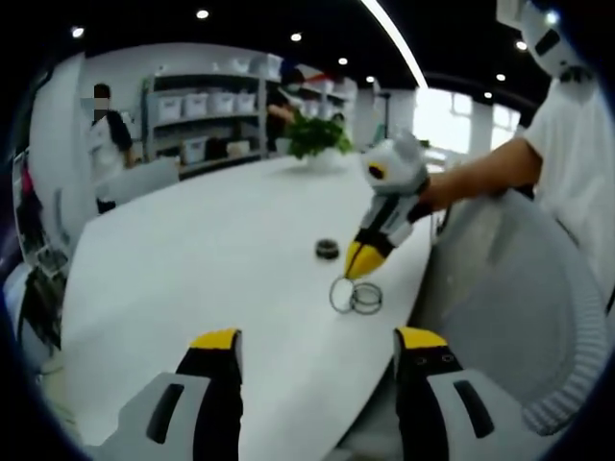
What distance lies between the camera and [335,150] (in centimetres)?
96.5

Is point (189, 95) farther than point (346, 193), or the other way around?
point (189, 95)

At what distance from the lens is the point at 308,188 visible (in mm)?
725

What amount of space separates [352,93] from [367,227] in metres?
5.07

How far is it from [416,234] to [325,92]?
12.161 ft

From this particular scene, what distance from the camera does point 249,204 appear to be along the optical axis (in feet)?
1.94

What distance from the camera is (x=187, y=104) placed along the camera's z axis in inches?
57.57

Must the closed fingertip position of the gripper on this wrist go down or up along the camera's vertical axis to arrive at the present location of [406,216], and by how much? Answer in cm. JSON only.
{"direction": "up", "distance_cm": 8.2}

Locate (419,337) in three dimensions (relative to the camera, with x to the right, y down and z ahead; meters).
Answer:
(0.056, 0.053, 0.089)

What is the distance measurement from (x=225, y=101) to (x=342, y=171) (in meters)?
1.81

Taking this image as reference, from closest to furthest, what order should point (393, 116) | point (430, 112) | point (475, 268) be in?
1. point (475, 268)
2. point (430, 112)
3. point (393, 116)

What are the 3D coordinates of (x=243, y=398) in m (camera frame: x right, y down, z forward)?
(-0.068, 0.159, 0.147)

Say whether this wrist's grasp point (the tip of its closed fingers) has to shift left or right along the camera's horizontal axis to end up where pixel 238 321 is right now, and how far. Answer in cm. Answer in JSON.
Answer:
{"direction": "left", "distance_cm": 9.8}

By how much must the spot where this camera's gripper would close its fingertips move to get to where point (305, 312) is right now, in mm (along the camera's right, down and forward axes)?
(-14, 40, 137)

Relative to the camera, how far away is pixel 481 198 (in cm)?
29.8

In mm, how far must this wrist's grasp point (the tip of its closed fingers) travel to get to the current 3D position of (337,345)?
117

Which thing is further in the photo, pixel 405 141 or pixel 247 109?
pixel 247 109

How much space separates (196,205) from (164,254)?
29.9 cm

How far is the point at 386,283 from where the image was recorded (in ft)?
0.98

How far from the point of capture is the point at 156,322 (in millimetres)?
209

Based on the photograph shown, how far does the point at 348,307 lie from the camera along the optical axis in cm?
25.9

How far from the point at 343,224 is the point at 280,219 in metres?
0.15

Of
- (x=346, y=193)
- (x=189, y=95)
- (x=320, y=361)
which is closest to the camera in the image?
(x=320, y=361)

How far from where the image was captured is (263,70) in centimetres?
196.9

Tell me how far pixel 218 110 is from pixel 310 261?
89.55 inches

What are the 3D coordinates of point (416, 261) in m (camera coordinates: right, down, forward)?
(0.192, 0.047, 0.346)

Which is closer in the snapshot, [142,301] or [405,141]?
[405,141]
